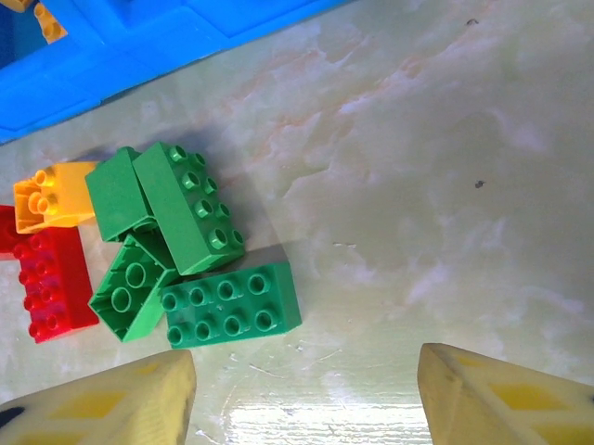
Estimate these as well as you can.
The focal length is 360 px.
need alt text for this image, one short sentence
A wrist-camera view of green, red and yellow-orange toy bricks on a pale marbled surface beside a blue bin.
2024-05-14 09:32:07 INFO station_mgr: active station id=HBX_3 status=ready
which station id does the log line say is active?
The active station id is HBX_3.
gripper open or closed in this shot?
Open, fingers wide apart
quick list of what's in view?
Toy bricks, blue plastic bin, marbled surface, gripper fingers
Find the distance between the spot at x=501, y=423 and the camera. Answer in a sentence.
The estimated depth of the spot at x=501, y=423 from the camera is 5.7 centimetres.
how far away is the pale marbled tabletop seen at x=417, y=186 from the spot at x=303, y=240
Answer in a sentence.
distance from the spot at x=303, y=240 to the pale marbled tabletop seen at x=417, y=186 is roughly 5.9 centimetres
